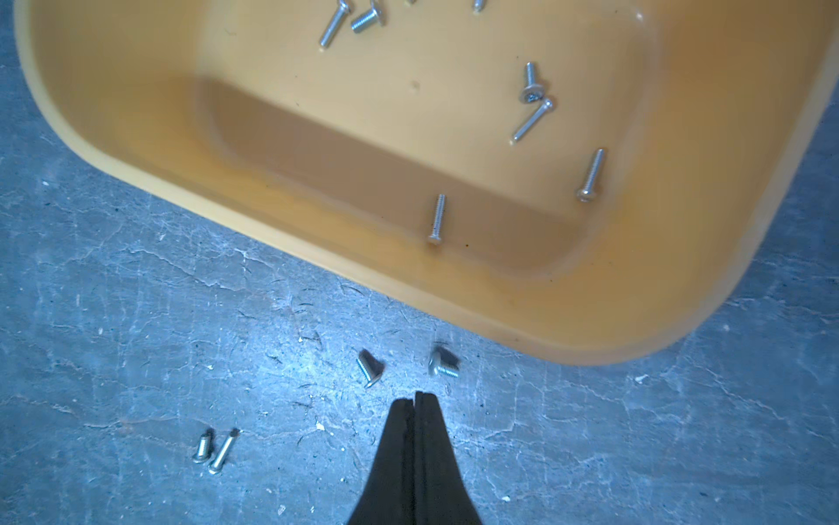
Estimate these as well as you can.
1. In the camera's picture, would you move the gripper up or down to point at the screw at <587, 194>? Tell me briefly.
Up, as the camera sees it.
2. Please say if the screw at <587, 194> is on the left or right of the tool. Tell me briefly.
Right, as far as I can tell.
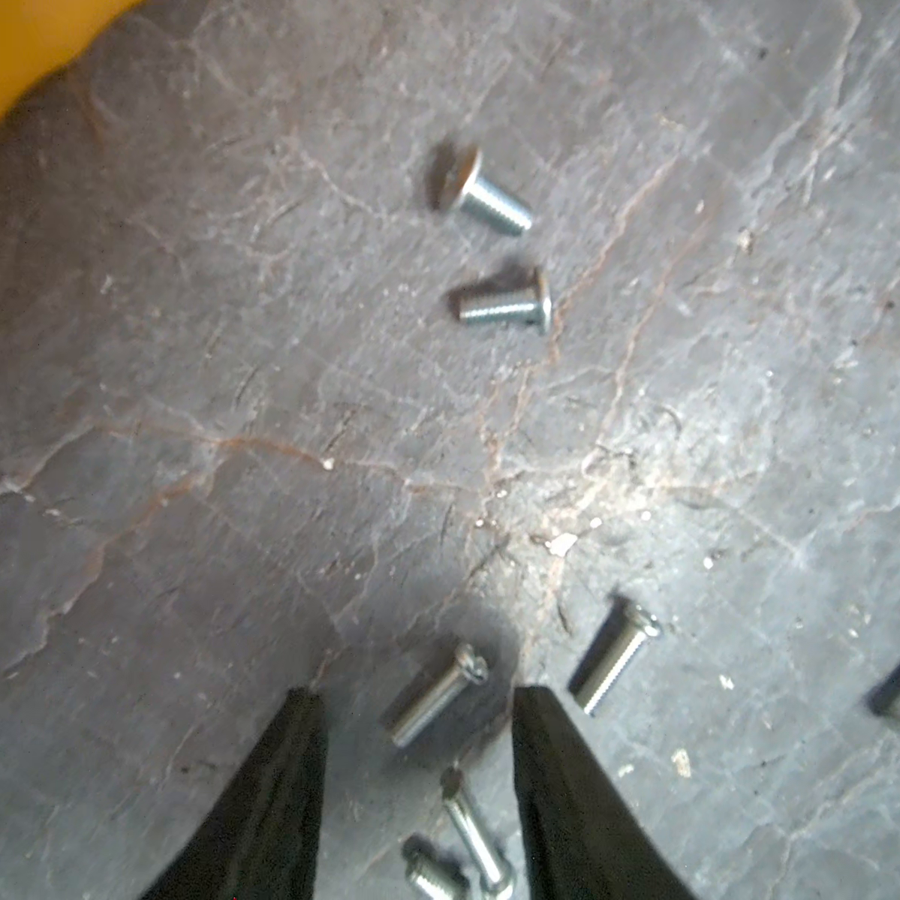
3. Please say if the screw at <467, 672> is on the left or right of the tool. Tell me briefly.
Right, as far as I can tell.
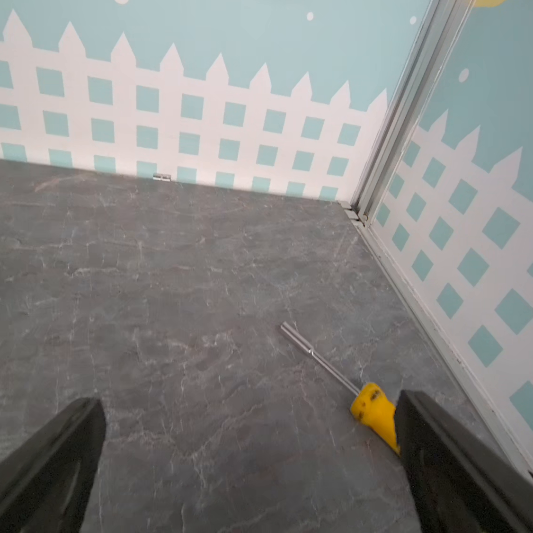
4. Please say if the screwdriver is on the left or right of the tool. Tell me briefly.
Right, as far as I can tell.
